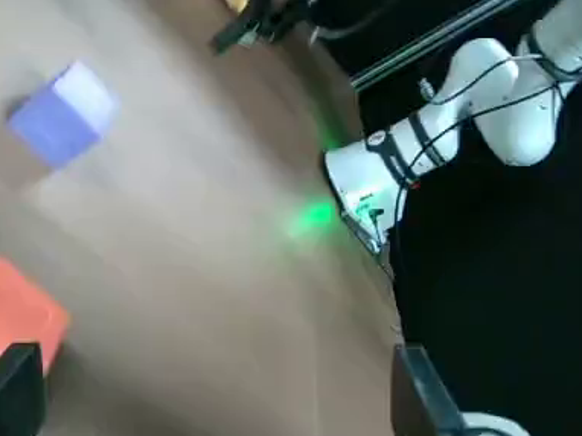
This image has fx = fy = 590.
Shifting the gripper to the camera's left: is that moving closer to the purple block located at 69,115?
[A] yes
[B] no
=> A
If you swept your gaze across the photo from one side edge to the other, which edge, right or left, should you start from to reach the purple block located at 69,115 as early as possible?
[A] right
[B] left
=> B
